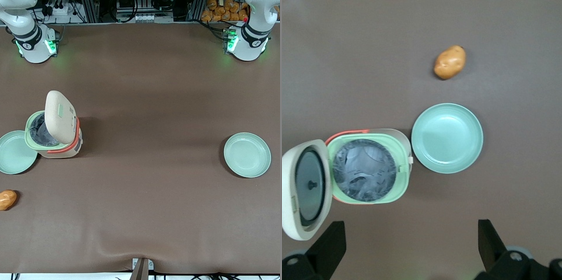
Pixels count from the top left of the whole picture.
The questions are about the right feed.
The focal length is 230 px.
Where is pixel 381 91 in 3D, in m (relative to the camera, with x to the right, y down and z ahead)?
(-0.113, -0.139, 0.642)

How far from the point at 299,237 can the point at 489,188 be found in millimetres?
504

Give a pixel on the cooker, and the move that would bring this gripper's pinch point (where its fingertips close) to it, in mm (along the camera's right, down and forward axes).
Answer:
(364, 169), offset (-117, 9, 329)

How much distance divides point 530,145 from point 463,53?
32.4 cm

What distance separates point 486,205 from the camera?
0.680 meters

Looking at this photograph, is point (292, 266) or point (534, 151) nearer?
point (292, 266)

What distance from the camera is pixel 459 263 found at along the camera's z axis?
71.5cm

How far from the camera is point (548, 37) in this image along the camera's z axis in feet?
1.956

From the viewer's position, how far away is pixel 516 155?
65.1cm

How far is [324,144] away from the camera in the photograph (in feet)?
1.562

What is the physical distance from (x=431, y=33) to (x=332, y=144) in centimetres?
39.1

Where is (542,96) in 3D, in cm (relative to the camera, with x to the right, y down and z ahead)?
(34.0, -12.3, 62.1)

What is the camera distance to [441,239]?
70.5cm

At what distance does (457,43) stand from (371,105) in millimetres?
295

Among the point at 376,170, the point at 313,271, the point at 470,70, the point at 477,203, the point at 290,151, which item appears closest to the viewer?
the point at 313,271

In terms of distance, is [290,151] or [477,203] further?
[477,203]

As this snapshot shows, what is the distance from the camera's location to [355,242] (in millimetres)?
722

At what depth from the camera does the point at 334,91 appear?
25.59 inches
